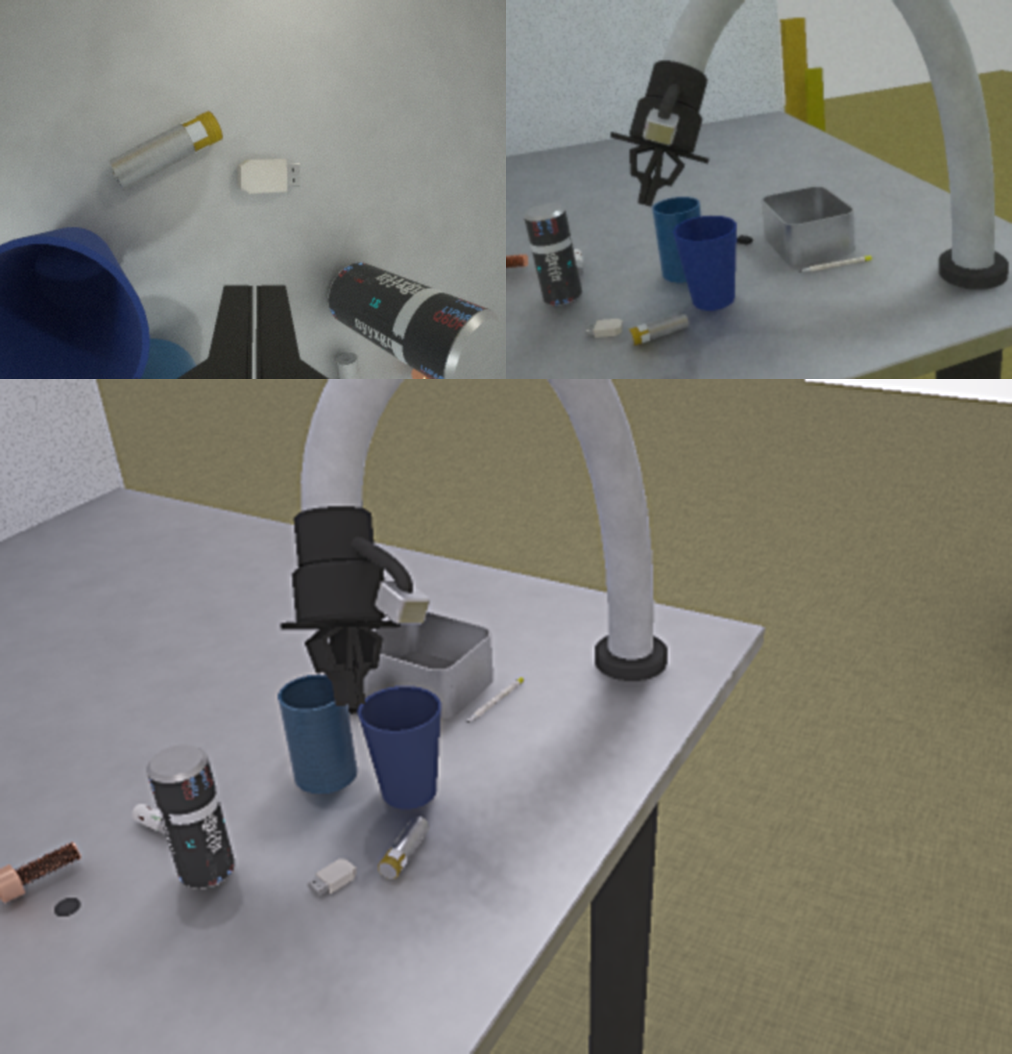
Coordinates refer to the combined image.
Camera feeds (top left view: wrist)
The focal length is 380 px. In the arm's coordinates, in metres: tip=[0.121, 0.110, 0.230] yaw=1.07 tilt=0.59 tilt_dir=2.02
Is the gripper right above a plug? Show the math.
Plug: pixel (266, 176)
Spot straight below the gripper: (172, 229)
Gap right in the image ≈ 0.062 m
Gap up in the image ≈ 0.035 m
Image right, in the arm's axes = (cos(yaw), sin(yaw)) = (cos(1.07), sin(1.07)) = (0.480, 0.877)
Image up, in the arm's axes = (-sin(yaw), cos(yaw)) = (-0.877, 0.480)
Move = gap right × image right + gap up × image up = 0.062 × (0.480, 0.877) + 0.035 × (-0.877, 0.480) = (-0.001, 0.071) m
New position = tip + move = (0.121, 0.110) + (-0.001, 0.071) = (0.120, 0.181) m
Length of the move = √((-0.001)² + 0.071²) = 0.071 m
Lined up (within 0.02 m)? 0.071 ≥ 0.02, so no
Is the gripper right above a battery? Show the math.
Battery: pixel (166, 150)
Spot straight below the gripper: (172, 229)
Gap right in the image ≈ -0.006 m
Gap up in the image ≈ 0.051 m
Image right, in the arm's axes = (cos(yaw), sin(yaw)) = (cos(1.07), sin(1.07)) = (0.480, 0.877)
Image up, in the arm's axes = (-sin(yaw), cos(yaw)) = (-0.877, 0.480)
Move = gap right × image right + gap up × image up = -0.006 × (0.480, 0.877) + 0.051 × (-0.877, 0.480) = (-0.048, 0.019) m
New position = tip + move = (0.121, 0.110) + (-0.048, 0.019) = (0.073, 0.129) m
Length of the move = √((-0.048)² + 0.019²) = 0.052 m
Lined up (within 0.02 m)? 0.052 ≥ 0.02, so no
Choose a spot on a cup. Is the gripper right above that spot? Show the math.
Cup: pixel (53, 325)
Spot straight below the gripper: (172, 229)
Gap right in the image ≈ -0.080 m
Gap up in the image ≈ -0.050 m
Image right, in the arm's axes = (cos(yaw), sin(yaw)) = (cos(1.07), sin(1.07)) = (0.480, 0.877)
Image up, in the arm's axes = (-sin(yaw), cos(yaw)) = (-0.877, 0.480)
Move = gap right × image right + gap up × image up = -0.080 × (0.480, 0.877) + (-0.050) × (-0.877, 0.480) = (0.005, -0.094) m
New position = tip + move = (0.121, 0.110) + (0.005, -0.094) = (0.126, 0.016) m
Length of the move = √(0.005² + (-0.094)²) = 0.094 m
Lined up (within 0.02 m)? 0.094 ≥ 0.02, so no
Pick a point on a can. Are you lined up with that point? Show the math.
Can: pixel (417, 325)
Spot straight below the gripper: (172, 229)
Gap right in the image ≈ 0.122 m
Gap up in the image ≈ -0.047 m
Image right, in the arm's axes = (cos(yaw), sin(yaw)) = (cos(1.07), sin(1.07)) = (0.480, 0.877)
Image up, in the arm's axes = (-sin(yaw), cos(yaw)) = (-0.877, 0.480)
Move = gap right × image right + gap up × image up = 0.122 × (0.480, 0.877) + (-0.047) × (-0.877, 0.480) = (0.100, 0.084) m
New position = tip + move = (0.121, 0.110) + (0.100, 0.084) = (0.221, 0.194) m
Length of the move = √(0.100² + 0.084²) = 0.131 m
Lined up (within 0.02 m)? 0.131 ≥ 0.02, so no
